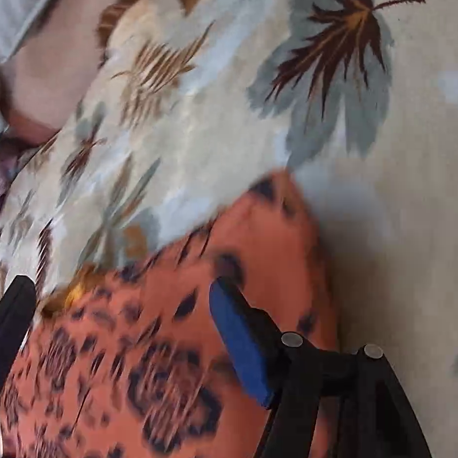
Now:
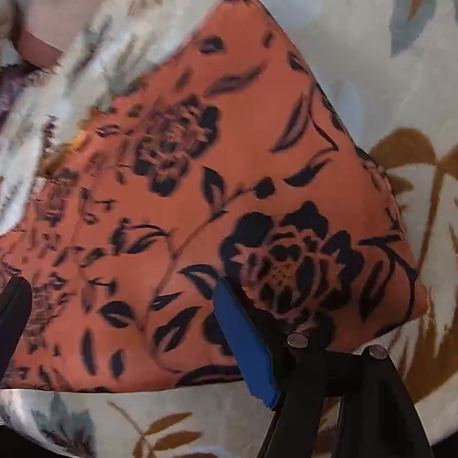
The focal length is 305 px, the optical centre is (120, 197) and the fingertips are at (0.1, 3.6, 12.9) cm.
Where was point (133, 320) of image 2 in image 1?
out of view
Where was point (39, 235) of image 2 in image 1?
[45, 391]
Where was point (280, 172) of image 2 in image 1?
out of view
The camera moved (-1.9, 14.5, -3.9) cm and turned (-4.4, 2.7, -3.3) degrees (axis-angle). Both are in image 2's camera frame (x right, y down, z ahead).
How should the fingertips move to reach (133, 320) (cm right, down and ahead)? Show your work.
Match in image 1: out of view, so can't triangulate
Depth by eye ≈ 15.4 cm
Right of the camera ≈ 0.7 cm
Down from the camera ≈ 6.6 cm
Offset = (right, down, depth) - fingertips = (0.7, 6.6, 15.4) - (0.1, 3.6, 12.9) = (0.6, 3.0, 2.5) cm
Would closing now pinch that exact spot? no
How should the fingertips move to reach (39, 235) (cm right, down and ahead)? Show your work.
Match in image 1: (45, 391)
Lens distortion: too large to triangulate
Depth by eye ≈ 32.9 cm
Right of the camera ≈ -8.9 cm
Down from the camera ≈ 4.2 cm
Offset = (right, down, depth) - fingertips = (-8.9, 4.2, 32.9) - (0.1, 3.6, 12.9) = (-9.0, 0.6, 20.0) cm
Would closing now pinch that exact spot? no
